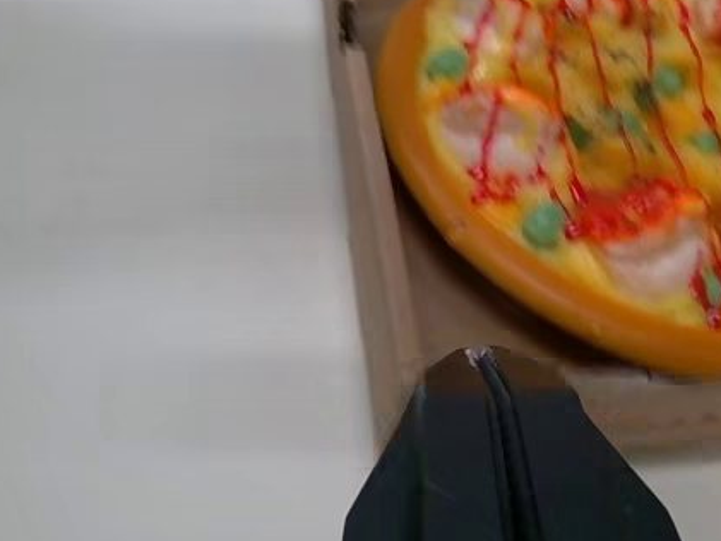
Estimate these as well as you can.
Q1. Depth to pixel x=665, y=322, please. I need it in cm.
A1. 14.9 cm

Q2. checking depth order, pixel x=668, y=110 or pixel x=201, y=505 nearer the camera?
A2. Pixel x=201, y=505

Q3. Which is the more distant of pixel x=307, y=435 and pixel x=422, y=223?
A3. Pixel x=422, y=223

Q4. Depth reading at pixel x=500, y=124? I need it in cm.
A4. 17.4 cm

Q5. What's the straight distance from pixel x=201, y=505 over to pixel x=346, y=392? I need it in cm.
A5. 3.7 cm

Q6. please estimate depth for pixel x=346, y=392
I need it in cm.
A6. 14.8 cm

Q7. Please determine how far apart pixel x=422, y=223 and pixel x=665, y=322 are. I need it in cm.
A7. 6.7 cm

